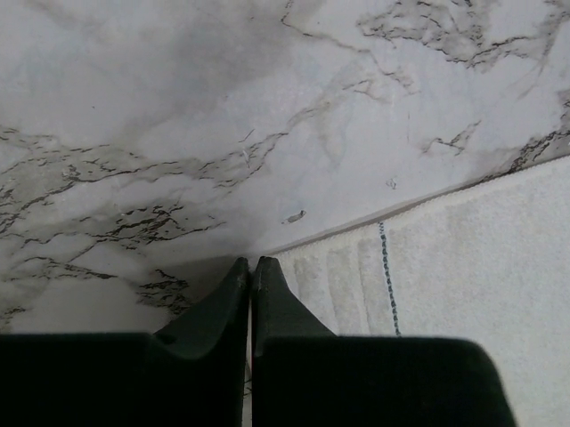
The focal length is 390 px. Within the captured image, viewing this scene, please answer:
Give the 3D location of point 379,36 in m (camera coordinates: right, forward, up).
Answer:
(0.038, 0.156, 0.071)

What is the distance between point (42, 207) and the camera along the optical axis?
4.87 inches

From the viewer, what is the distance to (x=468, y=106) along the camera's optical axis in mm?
178

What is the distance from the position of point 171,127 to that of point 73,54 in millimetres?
37

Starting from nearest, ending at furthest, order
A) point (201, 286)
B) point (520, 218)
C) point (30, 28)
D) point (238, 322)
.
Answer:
point (238, 322) → point (30, 28) → point (201, 286) → point (520, 218)

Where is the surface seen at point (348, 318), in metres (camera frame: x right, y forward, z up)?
(0.029, 0.175, -0.048)

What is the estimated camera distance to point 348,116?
6.18 inches

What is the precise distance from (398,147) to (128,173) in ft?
0.36

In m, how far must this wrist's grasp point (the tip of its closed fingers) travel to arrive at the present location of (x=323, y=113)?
0.07

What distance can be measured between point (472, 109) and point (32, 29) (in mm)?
175

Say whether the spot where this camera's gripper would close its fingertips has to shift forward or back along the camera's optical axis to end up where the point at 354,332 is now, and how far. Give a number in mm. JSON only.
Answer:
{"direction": "forward", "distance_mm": 29}

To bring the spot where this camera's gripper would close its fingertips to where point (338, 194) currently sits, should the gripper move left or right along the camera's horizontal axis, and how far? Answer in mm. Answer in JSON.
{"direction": "right", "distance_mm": 34}

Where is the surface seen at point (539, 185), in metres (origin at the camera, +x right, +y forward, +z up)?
(0.131, 0.202, 0.014)

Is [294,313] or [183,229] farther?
[183,229]

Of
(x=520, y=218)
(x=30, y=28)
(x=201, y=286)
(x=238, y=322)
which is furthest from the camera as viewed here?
(x=520, y=218)

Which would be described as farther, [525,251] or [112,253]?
[525,251]

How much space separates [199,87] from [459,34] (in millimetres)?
116

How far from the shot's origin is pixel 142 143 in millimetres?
131

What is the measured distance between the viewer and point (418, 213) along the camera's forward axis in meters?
0.18

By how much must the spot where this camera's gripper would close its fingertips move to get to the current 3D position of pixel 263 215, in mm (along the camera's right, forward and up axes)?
(3, 3, 19)

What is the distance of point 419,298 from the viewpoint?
18.7 cm

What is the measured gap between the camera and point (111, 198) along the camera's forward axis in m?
0.13

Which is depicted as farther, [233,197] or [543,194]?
[543,194]

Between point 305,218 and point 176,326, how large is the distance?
0.09 meters

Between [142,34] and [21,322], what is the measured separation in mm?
105

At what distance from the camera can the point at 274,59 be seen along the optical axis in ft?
0.47

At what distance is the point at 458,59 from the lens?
6.74 inches
